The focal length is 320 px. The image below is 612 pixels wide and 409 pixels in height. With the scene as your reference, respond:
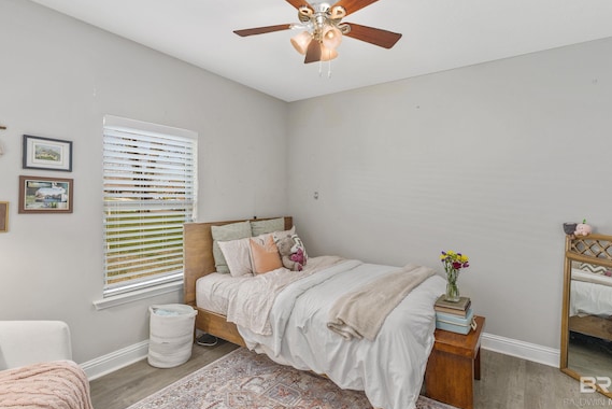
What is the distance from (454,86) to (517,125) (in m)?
0.71

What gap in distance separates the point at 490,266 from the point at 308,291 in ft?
6.03

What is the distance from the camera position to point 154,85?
9.51ft

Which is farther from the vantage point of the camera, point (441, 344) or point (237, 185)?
point (237, 185)

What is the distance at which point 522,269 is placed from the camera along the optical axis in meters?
2.98

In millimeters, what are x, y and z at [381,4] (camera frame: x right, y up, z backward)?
(512, 1359, -2158)

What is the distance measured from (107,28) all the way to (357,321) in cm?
290

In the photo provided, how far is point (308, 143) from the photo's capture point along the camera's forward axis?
4.35 meters

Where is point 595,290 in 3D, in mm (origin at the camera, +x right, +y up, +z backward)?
(2271, -670, -2553)

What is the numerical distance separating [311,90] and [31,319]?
11.2 feet

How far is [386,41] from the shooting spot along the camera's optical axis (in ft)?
6.56

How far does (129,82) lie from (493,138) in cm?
334

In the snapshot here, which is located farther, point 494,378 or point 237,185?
point 237,185

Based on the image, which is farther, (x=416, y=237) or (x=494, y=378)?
(x=416, y=237)

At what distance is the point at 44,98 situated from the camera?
226 cm

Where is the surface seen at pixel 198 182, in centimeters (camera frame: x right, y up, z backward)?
(-110, 23, -331)

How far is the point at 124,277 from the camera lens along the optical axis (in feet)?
9.10

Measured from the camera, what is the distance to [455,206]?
3.29m

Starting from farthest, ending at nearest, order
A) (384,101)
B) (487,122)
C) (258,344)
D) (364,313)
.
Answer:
(384,101) > (487,122) > (258,344) > (364,313)

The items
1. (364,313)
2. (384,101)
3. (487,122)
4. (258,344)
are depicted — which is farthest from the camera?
(384,101)

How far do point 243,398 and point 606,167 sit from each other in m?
3.35

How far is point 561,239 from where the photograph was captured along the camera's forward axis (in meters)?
2.80

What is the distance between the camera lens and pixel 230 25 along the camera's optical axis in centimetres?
243
